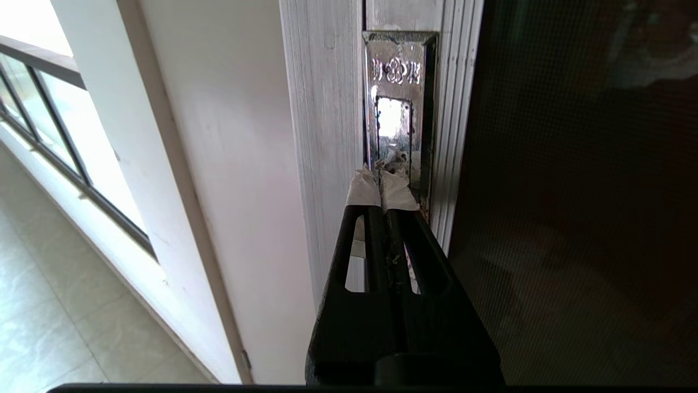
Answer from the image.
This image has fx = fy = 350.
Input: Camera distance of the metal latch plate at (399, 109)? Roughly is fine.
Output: In this image, the depth of the metal latch plate at (399, 109) is roughly 13 cm.
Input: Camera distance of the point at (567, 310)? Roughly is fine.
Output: In this image, the depth of the point at (567, 310) is roughly 15 cm.
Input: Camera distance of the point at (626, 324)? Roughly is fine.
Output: In this image, the depth of the point at (626, 324) is roughly 13 cm.
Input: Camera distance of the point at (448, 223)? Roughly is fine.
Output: In this image, the depth of the point at (448, 223) is roughly 15 cm.
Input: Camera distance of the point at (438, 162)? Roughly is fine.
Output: In this image, the depth of the point at (438, 162) is roughly 14 cm.
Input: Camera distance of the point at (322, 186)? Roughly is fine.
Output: In this image, the depth of the point at (322, 186) is roughly 17 cm.
